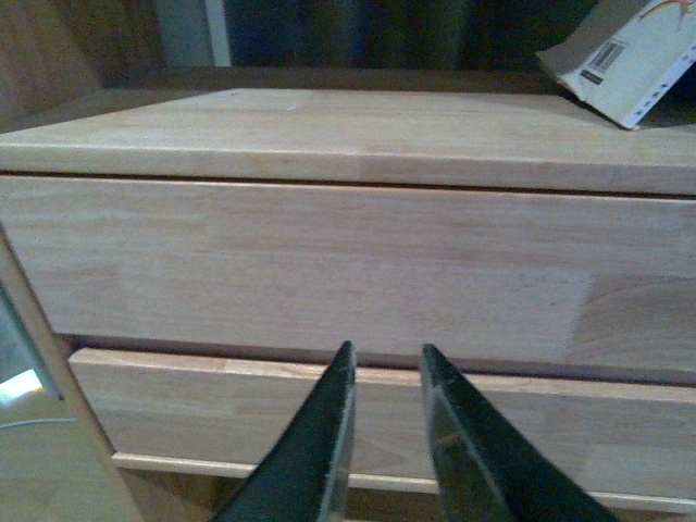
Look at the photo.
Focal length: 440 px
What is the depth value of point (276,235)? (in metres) about 0.275 metres
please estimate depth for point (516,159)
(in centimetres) about 23.8 centimetres
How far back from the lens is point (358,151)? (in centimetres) about 24.5 centimetres
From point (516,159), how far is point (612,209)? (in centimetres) about 6.5 centimetres
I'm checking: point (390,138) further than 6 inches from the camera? yes
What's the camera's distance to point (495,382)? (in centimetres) about 33.8 centimetres
